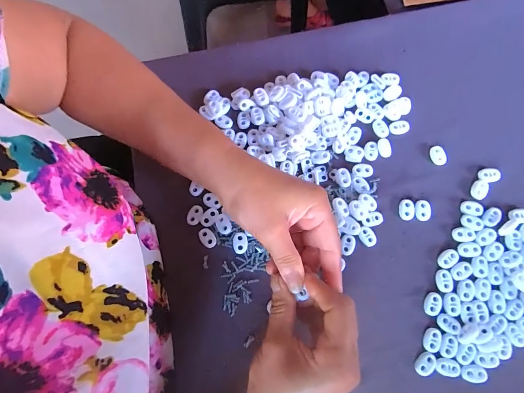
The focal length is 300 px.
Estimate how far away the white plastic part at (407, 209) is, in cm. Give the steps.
Edges: (406, 198), (406, 220)
True size ≈ 2.4 cm
Size in pixels = 220 − 198 = 22 px
Depth = focal length × true size / size in pixels = 300 × 2.4 / 22 = 32.7 cm
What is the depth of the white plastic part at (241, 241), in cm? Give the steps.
Edges: (240, 232), (240, 254)
True size ≈ 2.4 cm
Size in pixels = 254 − 232 = 22 px
Depth = focal length × true size / size in pixels = 300 × 2.4 / 22 = 32.7 cm
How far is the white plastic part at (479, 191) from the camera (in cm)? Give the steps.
Edges: (479, 179), (479, 200)
True size ≈ 2.3 cm
Size in pixels = 200 − 179 = 21 px
Depth = focal length × true size / size in pixels = 300 × 2.3 / 21 = 32.9 cm
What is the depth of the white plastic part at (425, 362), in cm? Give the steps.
Edges: (425, 351), (425, 376)
True size ≈ 2.4 cm
Size in pixels = 376 − 351 = 25 px
Depth = focal length × true size / size in pixels = 300 × 2.4 / 25 = 28.8 cm
